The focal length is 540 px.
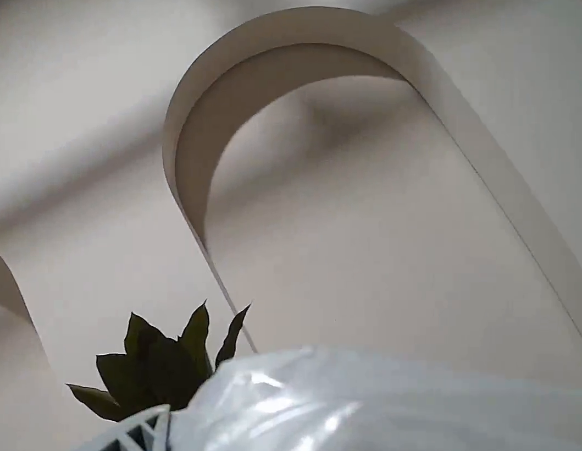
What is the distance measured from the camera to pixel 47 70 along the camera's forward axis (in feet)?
4.95

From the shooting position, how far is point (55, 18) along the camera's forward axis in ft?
5.11

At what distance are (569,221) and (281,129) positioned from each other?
2.666ft

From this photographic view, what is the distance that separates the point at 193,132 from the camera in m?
1.67

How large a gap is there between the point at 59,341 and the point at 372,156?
1029 millimetres

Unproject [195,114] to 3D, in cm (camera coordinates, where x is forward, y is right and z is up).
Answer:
(168.1, -28.7, 35.5)

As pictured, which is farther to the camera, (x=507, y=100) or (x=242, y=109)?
(x=242, y=109)

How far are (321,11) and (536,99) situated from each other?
0.63m

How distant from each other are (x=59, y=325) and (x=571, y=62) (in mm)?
1541

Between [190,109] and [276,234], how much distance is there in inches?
18.56

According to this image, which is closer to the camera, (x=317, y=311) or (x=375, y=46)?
(x=317, y=311)

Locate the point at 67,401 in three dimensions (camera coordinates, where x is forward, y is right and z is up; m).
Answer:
(1.402, -0.619, -0.498)

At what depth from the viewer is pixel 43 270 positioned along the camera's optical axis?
133.9cm

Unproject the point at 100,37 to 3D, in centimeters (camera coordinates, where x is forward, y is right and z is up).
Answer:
(153.7, -55.0, 57.0)

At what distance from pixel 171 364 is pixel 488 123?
1.02m

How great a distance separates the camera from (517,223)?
1523 mm

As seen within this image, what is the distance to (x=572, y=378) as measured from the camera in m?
1.45

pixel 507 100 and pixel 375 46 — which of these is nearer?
pixel 507 100

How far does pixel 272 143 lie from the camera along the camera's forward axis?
64.92 inches

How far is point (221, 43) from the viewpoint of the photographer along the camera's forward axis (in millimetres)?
1557

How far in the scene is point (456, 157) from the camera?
1.62 meters
